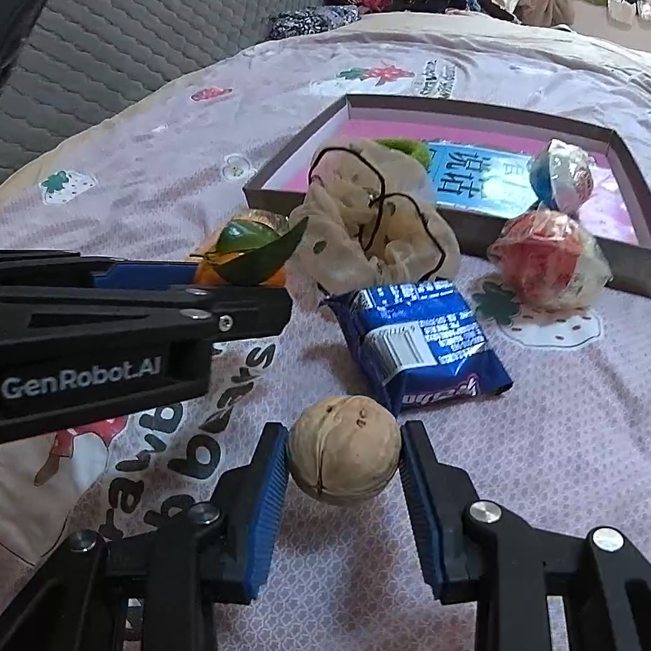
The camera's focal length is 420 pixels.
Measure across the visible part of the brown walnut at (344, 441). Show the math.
Real size ≈ 3.1 cm
Edge pixels: (344, 395), (344, 505)
Size in the image = 505 - 395 = 110 px
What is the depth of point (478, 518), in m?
0.071
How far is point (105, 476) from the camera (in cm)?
15.9
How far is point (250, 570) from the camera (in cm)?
6.4
